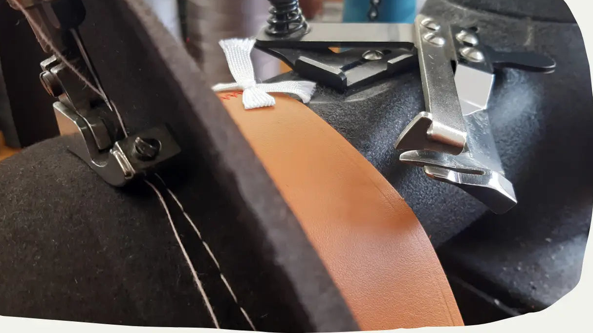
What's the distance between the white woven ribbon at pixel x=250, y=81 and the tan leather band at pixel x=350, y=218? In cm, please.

6.4

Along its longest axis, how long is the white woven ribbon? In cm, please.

3.5

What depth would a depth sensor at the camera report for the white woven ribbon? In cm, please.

22.8

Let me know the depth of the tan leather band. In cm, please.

18.9

